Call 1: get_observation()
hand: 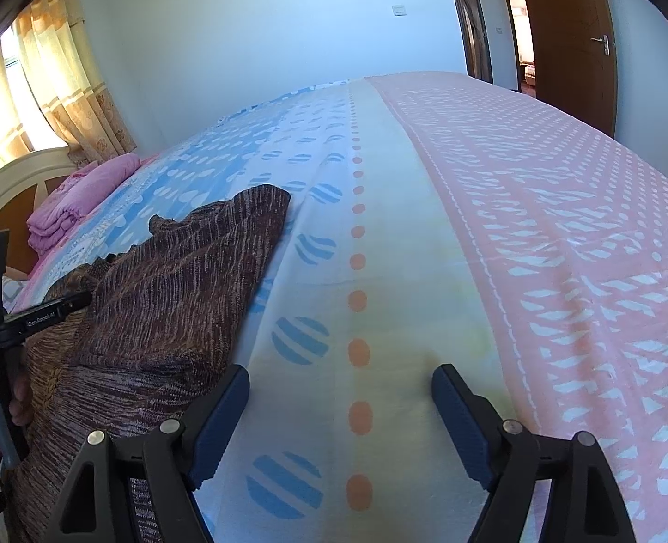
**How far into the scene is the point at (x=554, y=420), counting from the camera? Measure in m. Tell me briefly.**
The point at (x=554, y=420) sits about 0.07 metres away.

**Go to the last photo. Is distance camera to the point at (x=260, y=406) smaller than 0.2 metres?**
yes

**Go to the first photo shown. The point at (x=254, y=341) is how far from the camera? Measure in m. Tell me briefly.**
That's 0.14 metres.

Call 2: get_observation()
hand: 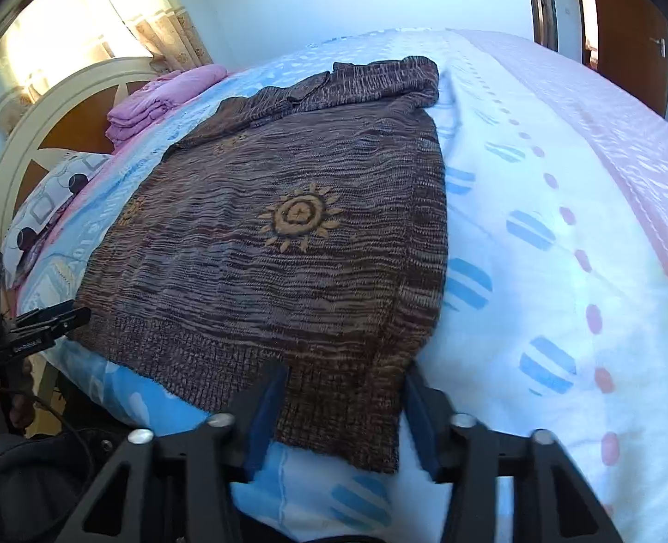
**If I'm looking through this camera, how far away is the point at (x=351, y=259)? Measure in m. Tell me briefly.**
I'd estimate 0.15 metres.

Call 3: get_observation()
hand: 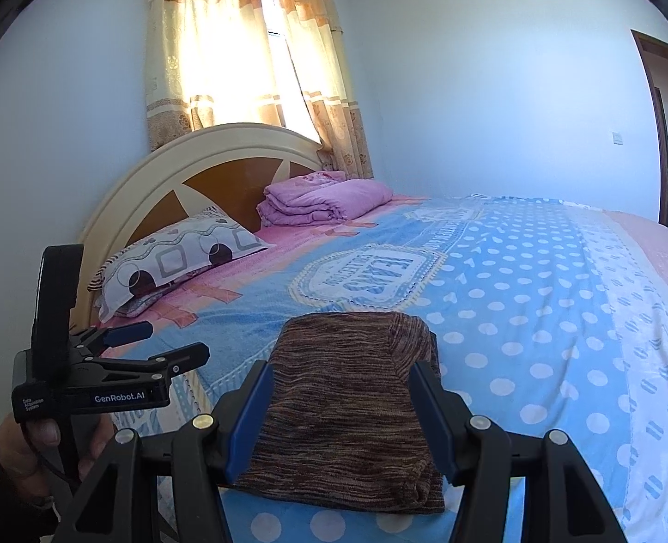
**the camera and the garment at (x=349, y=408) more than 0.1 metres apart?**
yes

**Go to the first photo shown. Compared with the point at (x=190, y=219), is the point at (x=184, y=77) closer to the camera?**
no

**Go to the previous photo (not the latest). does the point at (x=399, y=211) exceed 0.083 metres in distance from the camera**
yes

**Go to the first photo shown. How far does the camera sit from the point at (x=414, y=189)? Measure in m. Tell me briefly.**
About 0.22 metres.

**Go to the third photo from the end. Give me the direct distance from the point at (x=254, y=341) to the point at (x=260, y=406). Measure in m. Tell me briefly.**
About 0.04 metres apart.

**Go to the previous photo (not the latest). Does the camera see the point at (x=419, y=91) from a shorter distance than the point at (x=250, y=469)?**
no

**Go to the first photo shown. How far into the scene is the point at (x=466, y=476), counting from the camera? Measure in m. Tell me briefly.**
It's about 0.07 metres away.

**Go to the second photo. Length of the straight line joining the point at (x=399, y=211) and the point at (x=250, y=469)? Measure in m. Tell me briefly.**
roughly 0.14 metres

